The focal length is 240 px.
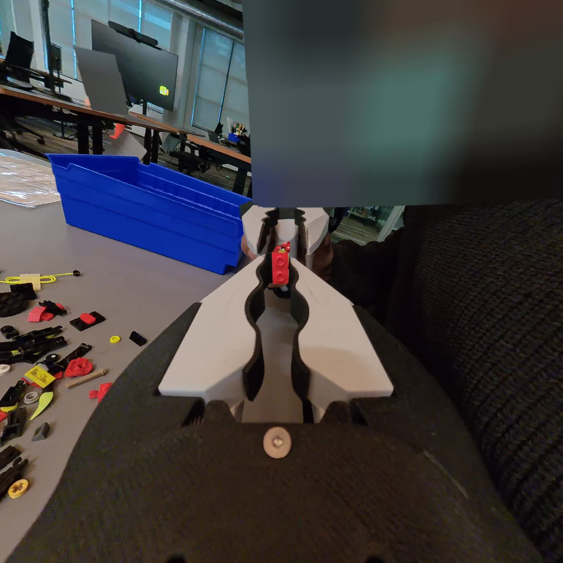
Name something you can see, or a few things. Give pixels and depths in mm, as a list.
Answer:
- small build [280,268]: 124 mm

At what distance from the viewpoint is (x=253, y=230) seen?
178 mm

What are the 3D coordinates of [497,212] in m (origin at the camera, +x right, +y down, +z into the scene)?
(0.149, -0.048, 0.163)

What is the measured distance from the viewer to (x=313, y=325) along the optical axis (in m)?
0.085

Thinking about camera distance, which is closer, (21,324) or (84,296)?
(21,324)

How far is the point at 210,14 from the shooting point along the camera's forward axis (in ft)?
15.318

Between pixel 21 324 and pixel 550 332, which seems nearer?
pixel 550 332

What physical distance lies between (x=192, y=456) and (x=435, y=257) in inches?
9.08

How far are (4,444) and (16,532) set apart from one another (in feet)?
0.172

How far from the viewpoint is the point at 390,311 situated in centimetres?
27.2

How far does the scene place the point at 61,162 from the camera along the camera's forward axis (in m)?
0.354

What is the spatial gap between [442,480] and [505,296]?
0.479 ft

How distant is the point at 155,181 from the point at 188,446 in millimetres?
606

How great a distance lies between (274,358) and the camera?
28.8 cm

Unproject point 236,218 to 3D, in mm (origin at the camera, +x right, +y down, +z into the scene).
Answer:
(-105, -146, 550)

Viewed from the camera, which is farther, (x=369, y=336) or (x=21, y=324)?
(x=21, y=324)

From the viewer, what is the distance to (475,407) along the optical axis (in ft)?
0.428

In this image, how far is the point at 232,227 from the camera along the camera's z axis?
36.0cm
